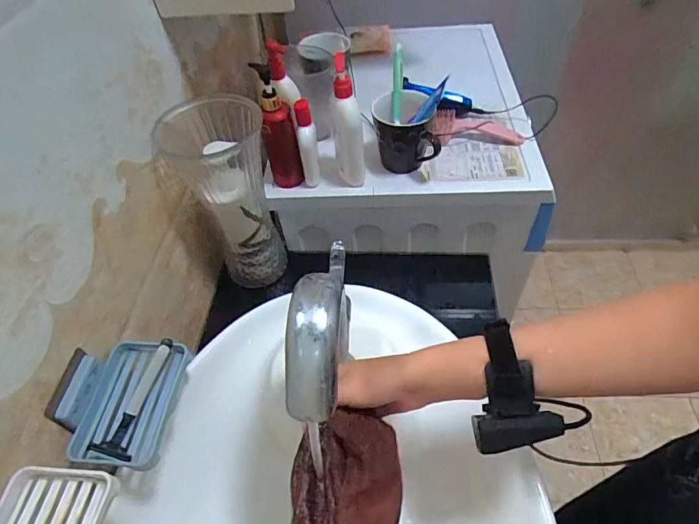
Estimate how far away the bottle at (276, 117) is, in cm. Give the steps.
Edges: (265, 64), (289, 188)
Real span across the line of sight ≈ 19.5 cm
Span in the image = √((289 − 265)² + (188 − 64)²) = 126 px
Focal length ≈ 440 px
Depth = focal length × real span / span in the image = 440 × 19.5 / 126 = 68.1 cm
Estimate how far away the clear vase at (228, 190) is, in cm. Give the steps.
Edges: (208, 96), (242, 286)
Real span across the line of sight ≈ 30.0 cm
Span in the image = √((242 − 208)² + (286 − 96)²) = 193 px
Depth = focal length × real span / span in the image = 440 × 30.0 / 193 = 68.4 cm
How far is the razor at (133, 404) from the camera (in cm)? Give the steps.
Edges: (165, 338), (119, 460)
Real span across the line of sight ≈ 13.0 cm
Span in the image = √((165 − 119)² + (460 − 338)²) = 130 px
Depth = focal length × real span / span in the image = 440 × 13.0 / 130 = 44.0 cm
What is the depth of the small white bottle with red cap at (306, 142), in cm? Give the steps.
Edges: (301, 98), (314, 187)
Real span across the line of sight ≈ 13.9 cm
Span in the image = √((314 − 301)² + (187 − 98)²) = 90 px
Depth = focal length × real span / span in the image = 440 × 13.9 / 90 = 68.0 cm
